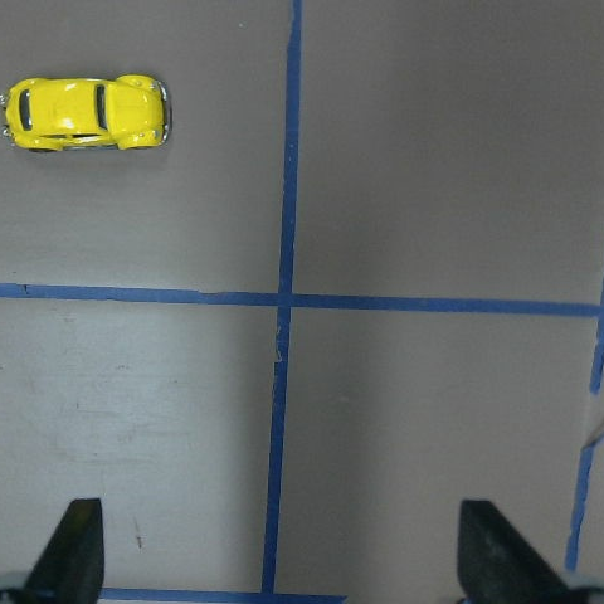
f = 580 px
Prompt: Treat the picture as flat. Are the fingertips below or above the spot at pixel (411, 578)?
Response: above

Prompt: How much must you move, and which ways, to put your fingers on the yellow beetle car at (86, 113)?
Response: 0.108 meters to the left, 0.159 meters up, 0.241 meters forward

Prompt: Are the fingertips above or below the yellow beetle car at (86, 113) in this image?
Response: below

